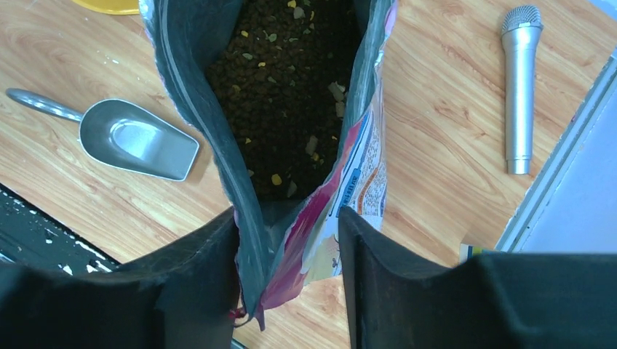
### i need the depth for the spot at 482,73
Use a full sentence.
The range from the camera to the spot at 482,73 is 0.457m.

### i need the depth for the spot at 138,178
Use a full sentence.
The range from the camera to the spot at 138,178 is 0.410m.

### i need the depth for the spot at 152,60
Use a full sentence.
The range from the camera to the spot at 152,60 is 0.422m.

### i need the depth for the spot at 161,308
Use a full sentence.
The range from the camera to the spot at 161,308 is 0.060m.

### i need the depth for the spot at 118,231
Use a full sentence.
The range from the camera to the spot at 118,231 is 0.404m.

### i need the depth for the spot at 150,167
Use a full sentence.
The range from the camera to the spot at 150,167 is 0.405m.

